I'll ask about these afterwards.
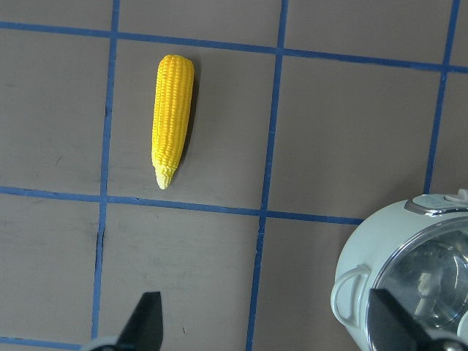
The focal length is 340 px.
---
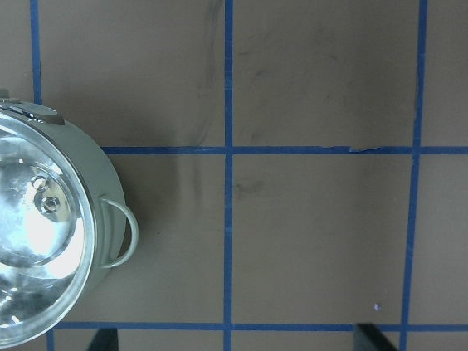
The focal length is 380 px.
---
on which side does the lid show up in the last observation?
left
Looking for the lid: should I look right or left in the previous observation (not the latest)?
right
